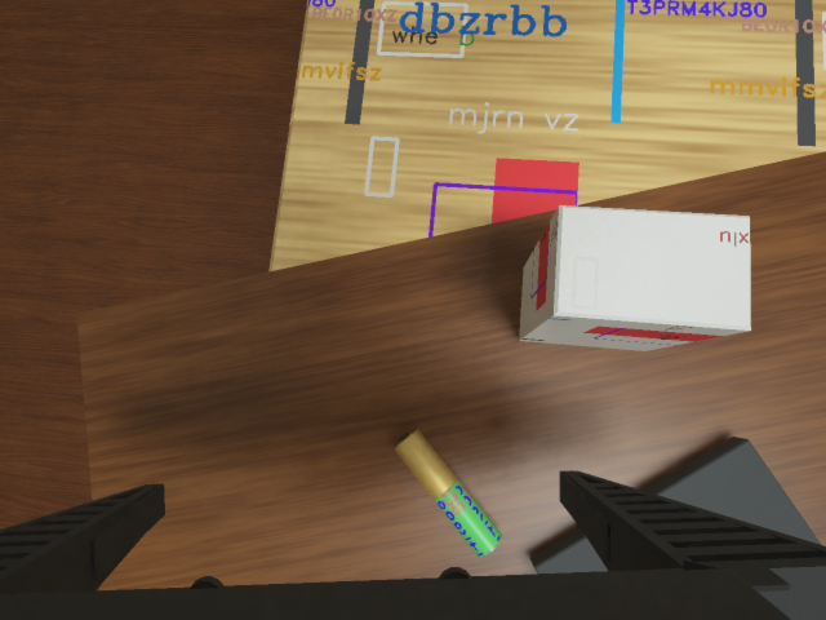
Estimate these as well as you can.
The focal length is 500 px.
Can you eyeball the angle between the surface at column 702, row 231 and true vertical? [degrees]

90 deg.

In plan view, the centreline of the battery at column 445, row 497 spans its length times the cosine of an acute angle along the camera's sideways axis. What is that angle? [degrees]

51 deg.

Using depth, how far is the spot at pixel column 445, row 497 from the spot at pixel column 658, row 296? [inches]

3.6in.

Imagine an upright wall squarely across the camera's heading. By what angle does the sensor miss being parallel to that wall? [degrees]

80 deg.

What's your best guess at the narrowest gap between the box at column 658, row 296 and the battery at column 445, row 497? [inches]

1.8in.

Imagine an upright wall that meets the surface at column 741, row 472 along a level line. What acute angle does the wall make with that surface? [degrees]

90 deg.

